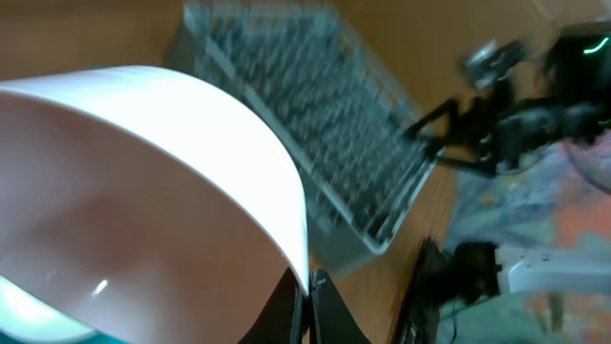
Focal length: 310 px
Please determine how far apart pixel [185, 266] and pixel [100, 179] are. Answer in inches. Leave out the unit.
2.1
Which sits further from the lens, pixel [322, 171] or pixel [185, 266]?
pixel [322, 171]
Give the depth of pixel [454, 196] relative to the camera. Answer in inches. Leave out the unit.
37.2
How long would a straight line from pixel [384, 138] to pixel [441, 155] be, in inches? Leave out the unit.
17.9
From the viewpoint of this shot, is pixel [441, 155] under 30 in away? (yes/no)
yes
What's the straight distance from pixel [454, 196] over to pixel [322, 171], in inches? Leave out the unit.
21.8
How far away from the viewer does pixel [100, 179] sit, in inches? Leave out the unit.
5.1
